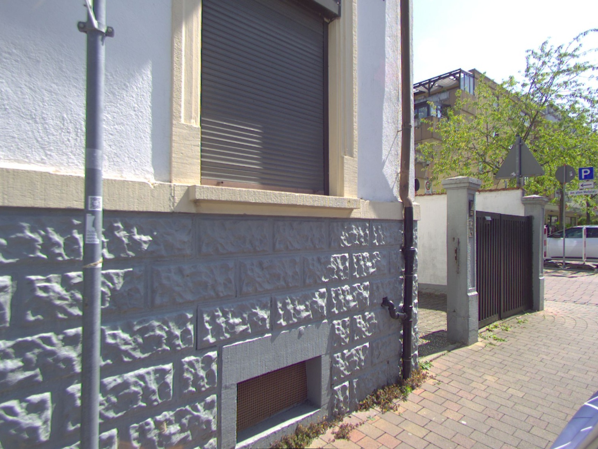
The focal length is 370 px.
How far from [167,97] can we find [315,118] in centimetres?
118

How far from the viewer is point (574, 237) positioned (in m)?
14.2

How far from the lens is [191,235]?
1.94m

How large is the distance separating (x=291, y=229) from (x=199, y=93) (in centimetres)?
98

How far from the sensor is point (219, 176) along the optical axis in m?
2.26

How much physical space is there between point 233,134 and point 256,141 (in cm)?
19

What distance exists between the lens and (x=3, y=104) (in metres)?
1.48

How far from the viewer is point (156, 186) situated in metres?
1.85

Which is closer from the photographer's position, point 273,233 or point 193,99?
point 193,99

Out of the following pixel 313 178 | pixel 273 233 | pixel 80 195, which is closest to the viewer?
pixel 80 195

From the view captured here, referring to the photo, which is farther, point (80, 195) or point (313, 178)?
point (313, 178)

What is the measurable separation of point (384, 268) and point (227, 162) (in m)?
6.90

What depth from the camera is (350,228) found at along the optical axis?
9.36 feet

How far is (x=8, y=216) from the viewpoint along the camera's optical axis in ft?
4.79

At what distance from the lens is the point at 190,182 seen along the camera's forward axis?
6.60 feet

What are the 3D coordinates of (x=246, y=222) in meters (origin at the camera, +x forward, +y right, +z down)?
(2.21, -0.31, -0.01)

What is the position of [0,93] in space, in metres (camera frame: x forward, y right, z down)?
(1.49, -1.20, -0.51)

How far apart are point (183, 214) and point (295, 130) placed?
3.64 feet

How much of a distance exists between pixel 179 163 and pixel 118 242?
506 millimetres

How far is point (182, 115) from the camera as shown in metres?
1.99

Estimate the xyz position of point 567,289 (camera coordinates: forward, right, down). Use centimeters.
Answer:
(860, 620, 144)

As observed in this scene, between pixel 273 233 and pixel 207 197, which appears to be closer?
pixel 207 197

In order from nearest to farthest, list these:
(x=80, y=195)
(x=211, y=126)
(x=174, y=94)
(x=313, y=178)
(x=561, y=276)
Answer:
(x=80, y=195) → (x=174, y=94) → (x=211, y=126) → (x=313, y=178) → (x=561, y=276)
